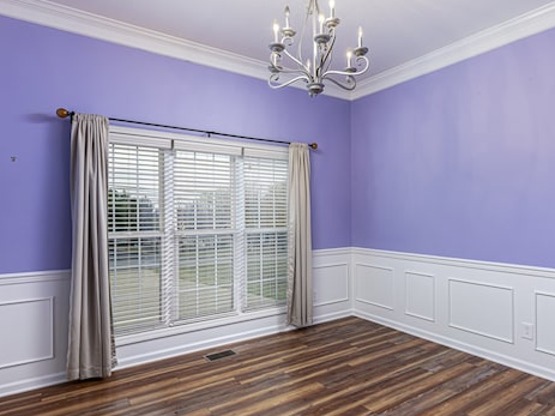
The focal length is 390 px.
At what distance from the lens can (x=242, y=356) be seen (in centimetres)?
379

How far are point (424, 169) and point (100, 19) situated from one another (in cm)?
338

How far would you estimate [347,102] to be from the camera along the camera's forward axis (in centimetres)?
507

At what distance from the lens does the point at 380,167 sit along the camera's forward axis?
4.68 metres

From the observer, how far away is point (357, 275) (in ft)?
16.5

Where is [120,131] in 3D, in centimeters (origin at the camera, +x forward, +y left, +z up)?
(356, 137, 68)

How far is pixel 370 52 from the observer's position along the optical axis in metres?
3.93

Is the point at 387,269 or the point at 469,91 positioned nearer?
the point at 469,91

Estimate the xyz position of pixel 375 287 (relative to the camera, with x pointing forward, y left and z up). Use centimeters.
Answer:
(474, -120, -96)

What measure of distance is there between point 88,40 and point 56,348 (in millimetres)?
2553

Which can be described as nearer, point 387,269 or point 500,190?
point 500,190

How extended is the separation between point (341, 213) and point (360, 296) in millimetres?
1080

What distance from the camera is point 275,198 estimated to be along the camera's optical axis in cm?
451

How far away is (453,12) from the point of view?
3114 millimetres

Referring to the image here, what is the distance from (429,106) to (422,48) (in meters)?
0.59

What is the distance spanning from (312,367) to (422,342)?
1294 millimetres

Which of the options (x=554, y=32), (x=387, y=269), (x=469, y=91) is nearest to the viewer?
(x=554, y=32)

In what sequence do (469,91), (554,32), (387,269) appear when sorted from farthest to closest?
(387,269) > (469,91) > (554,32)

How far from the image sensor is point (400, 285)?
4403mm

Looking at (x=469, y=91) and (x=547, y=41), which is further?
(x=469, y=91)

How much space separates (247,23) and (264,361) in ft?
9.88

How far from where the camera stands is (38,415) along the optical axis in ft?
9.36

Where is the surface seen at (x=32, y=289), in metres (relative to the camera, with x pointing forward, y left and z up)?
(3.26, 1.90, -0.63)
